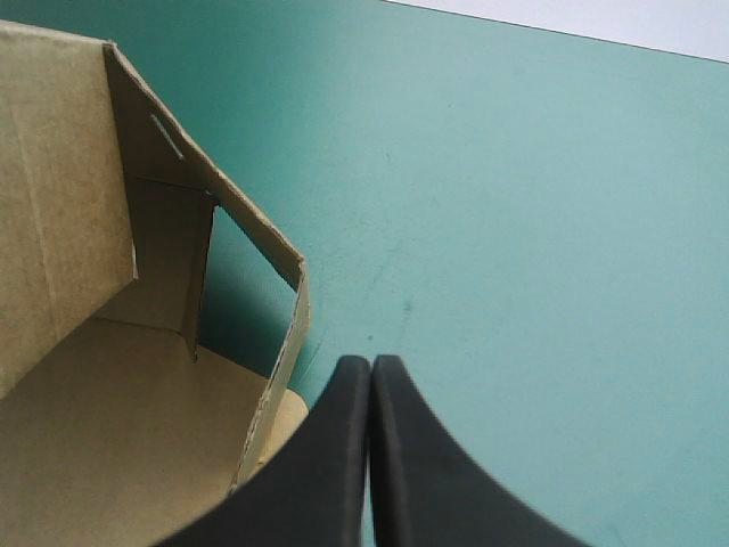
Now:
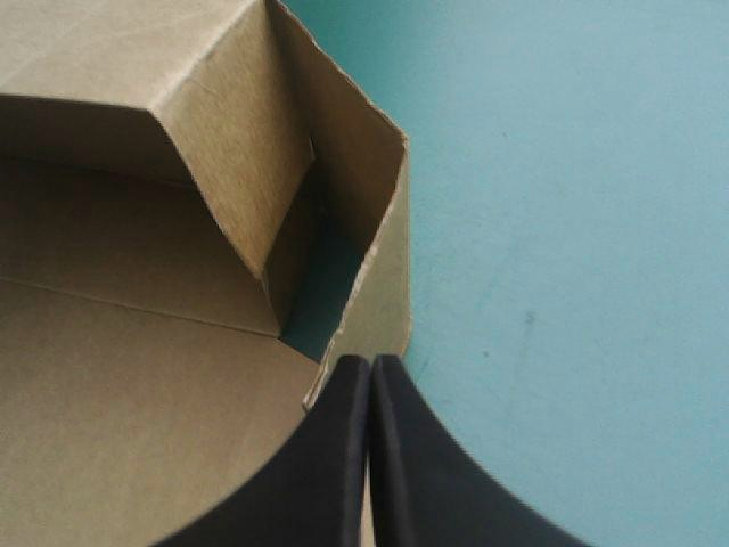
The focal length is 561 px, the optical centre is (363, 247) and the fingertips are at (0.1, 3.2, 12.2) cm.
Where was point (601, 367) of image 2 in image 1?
[465, 344]
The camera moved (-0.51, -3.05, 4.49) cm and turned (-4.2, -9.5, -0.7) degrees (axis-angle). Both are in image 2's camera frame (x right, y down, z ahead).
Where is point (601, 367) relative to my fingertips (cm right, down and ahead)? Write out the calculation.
In image 1: (465, 344)
Lens distortion: small
Corrected for the turn = (465, 344) rotated by (4.2, 9.5, 0.7) degrees = (562, 307)
Parallax in y = 307 - 367 = -60 px
Pixels from centre = 307 - 247 = 60 px
Depth = (focal length × move down - pixels from centre × move ahead) / parallax = (561 × (-3.05) - 60 × 4.49) / (-60) = (-1711.05 - 269.4) / (-60) = -1980.45 / (-60) = 33.0 cm
Right of the camera = (x - centre x) × depth / focal length = (601 - 363) × 33.0 / 561 = 14.0 cm
Down from the camera = (y - centre y) × depth / focal length = (367 - 247) × 33.0 / 561 = 7.1 cm
From the fingertips = (right, down, depth) - fingertips = (14.0, 7.1, 33.0) - (0.1, 3.2, 12.2) = (13.9, 3.9, 20.8) cm
Would closing now pinch that exact spot? no
